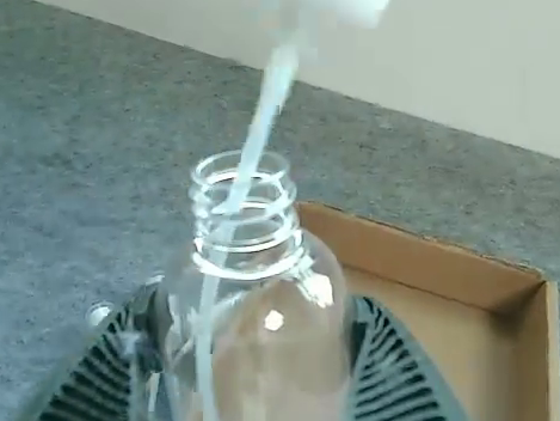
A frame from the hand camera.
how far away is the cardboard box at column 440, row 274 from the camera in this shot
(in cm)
approx. 32.3 centimeters
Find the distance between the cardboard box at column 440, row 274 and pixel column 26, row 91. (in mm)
approx. 365 millimeters
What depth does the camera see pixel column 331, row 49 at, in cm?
approx. 47.8 centimeters
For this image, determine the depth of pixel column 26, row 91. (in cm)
approx. 45.6 centimeters
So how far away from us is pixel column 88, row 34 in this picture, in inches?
approx. 21.1 inches
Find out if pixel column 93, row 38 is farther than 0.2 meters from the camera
yes
